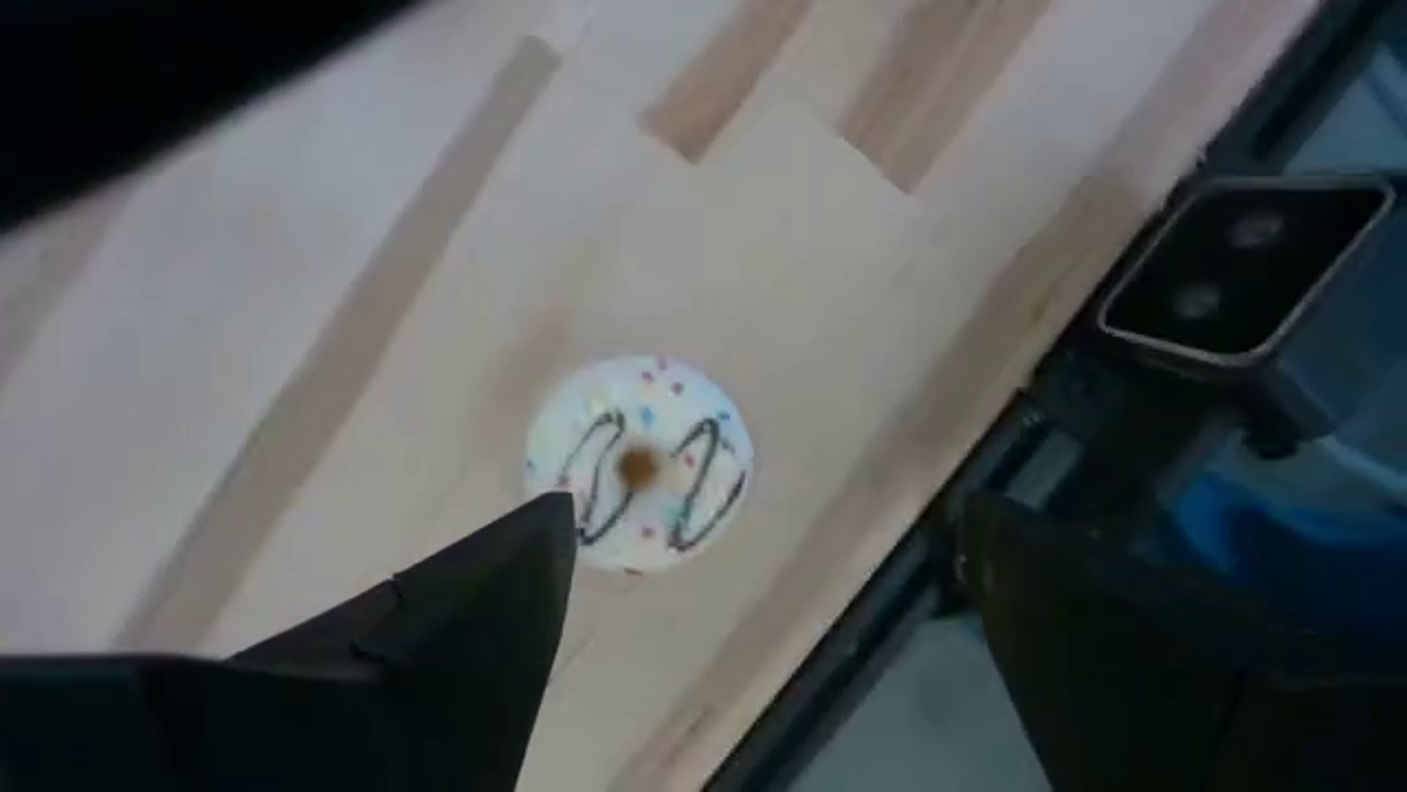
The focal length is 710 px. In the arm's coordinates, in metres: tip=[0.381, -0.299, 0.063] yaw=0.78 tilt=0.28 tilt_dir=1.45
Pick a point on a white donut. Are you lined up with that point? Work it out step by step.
White donut: at (638, 405)
Spot straight below the gripper: (696, 438)
Offset right in the image ≈ -0.014 m
Offset up in the image ≈ 0.008 m
Image right, in the arm's axes = (cos(yaw), sin(yaw)) = (cos(0.78), sin(0.78)) = (0.711, 0.703)
Image up, in the arm's axes = (-sin(yaw), cos(yaw)) = (-0.703, 0.711)
Move = offset right × image right + offset up × image up = -0.014 × (0.711, 0.703) + 0.008 × (-0.703, 0.711) = (-0.016, -0.004) m
New position = tip + move = (0.381, -0.299) + (-0.016, -0.004) = (0.365, -0.303) m
Distance to move = √((-0.016)² + (-0.004)²) = 0.016 m
Lined up (within 0.02 m)? 0.016 < 0.02, so yes
